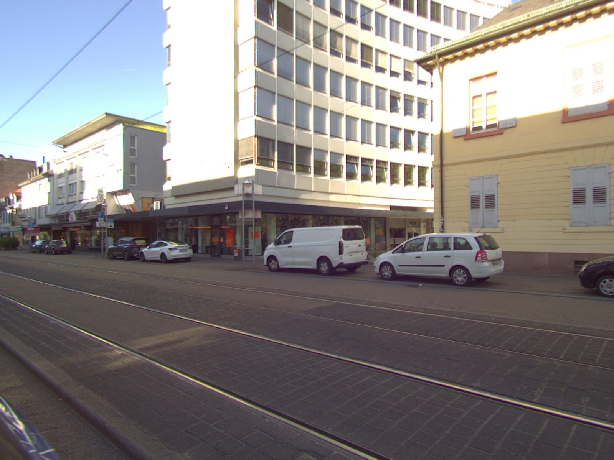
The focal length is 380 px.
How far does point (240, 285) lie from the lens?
503 inches

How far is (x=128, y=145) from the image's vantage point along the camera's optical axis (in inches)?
1547

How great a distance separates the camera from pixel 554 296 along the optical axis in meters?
9.80

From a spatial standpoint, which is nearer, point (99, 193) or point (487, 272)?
point (487, 272)

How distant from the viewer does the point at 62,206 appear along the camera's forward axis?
5299cm

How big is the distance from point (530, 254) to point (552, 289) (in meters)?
3.44

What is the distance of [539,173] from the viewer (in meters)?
13.7

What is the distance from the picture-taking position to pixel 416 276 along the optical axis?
41.6ft

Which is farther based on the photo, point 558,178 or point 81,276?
point 81,276

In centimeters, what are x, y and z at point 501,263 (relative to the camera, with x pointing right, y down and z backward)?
(603, 101, -1167)

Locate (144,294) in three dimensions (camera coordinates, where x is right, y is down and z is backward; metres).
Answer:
(-4.07, 1.58, -9.77)

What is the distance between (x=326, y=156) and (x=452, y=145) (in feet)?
48.7

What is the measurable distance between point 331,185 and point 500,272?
19717 millimetres

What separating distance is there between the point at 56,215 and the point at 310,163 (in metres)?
43.1

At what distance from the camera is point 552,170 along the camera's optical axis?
13.5 m

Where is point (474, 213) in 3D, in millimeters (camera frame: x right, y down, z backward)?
(6787, -655, -15336)

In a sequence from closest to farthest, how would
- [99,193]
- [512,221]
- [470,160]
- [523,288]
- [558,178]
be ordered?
[523,288] → [558,178] → [512,221] → [470,160] → [99,193]

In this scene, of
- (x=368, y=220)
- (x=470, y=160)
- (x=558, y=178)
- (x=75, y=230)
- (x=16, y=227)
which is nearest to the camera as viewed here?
(x=558, y=178)

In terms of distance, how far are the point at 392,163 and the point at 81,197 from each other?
37986 mm

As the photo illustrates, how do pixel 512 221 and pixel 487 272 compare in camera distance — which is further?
pixel 512 221

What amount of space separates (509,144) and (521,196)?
200cm

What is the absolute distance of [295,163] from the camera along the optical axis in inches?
1094

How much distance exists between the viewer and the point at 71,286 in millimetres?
11828
